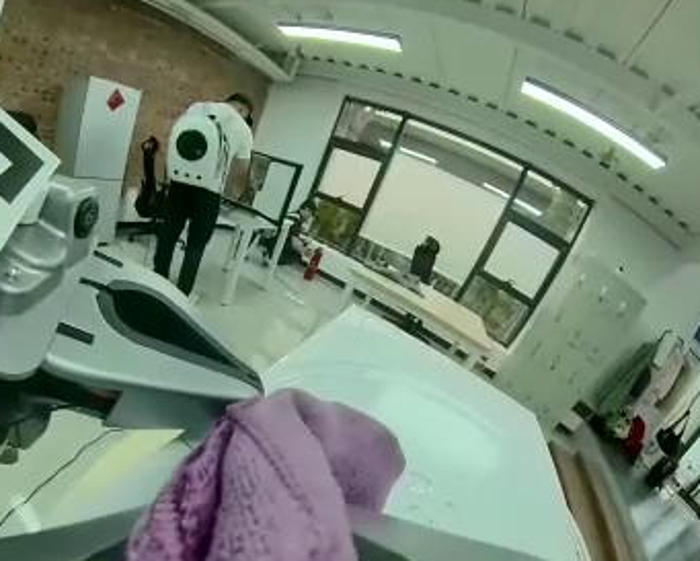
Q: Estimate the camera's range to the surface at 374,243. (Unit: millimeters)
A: 4775mm.
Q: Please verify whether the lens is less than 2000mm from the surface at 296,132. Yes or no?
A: No.
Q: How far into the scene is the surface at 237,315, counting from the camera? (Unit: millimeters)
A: 2419mm.
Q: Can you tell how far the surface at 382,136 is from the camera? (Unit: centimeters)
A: 450.0cm.
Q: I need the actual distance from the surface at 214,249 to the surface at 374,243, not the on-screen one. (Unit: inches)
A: 91.2in.
